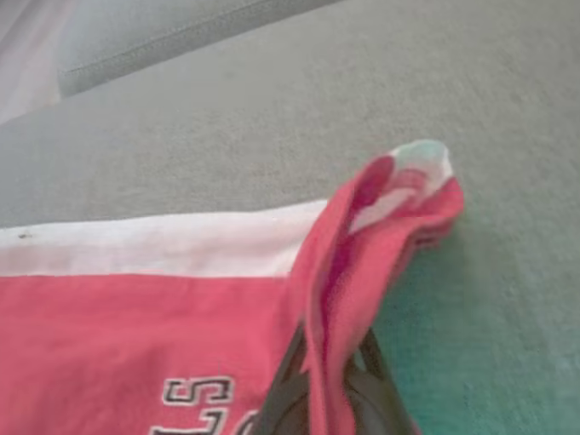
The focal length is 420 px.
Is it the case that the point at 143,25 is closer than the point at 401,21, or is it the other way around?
the point at 401,21

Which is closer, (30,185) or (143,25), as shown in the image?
(30,185)

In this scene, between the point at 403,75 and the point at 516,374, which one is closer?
the point at 516,374

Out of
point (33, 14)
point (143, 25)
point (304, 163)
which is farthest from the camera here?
point (33, 14)

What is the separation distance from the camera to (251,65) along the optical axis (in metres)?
0.274

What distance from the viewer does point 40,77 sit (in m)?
1.525

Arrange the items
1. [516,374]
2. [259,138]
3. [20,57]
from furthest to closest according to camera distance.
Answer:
[20,57]
[259,138]
[516,374]

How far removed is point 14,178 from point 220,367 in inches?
8.56

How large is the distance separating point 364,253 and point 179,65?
0.827ft

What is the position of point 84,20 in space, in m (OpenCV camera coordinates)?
(-0.236, -0.225, 0.543)

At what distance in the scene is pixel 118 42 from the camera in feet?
1.629

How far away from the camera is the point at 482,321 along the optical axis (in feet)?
0.407

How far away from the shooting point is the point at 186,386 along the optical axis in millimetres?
126

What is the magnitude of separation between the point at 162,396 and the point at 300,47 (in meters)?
0.219

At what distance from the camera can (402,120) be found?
19.4 centimetres

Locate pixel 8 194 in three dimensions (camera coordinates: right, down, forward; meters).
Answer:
(-0.163, -0.012, 0.260)

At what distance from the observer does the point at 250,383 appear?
118 mm

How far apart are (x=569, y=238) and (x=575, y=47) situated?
11.3 centimetres

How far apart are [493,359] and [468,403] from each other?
0.051ft

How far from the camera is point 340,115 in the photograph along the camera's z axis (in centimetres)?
21.0

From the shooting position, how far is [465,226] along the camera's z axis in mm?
148

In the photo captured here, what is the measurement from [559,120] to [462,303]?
93 millimetres

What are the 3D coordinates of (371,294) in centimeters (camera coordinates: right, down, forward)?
(1.9, 1.8, 9.8)
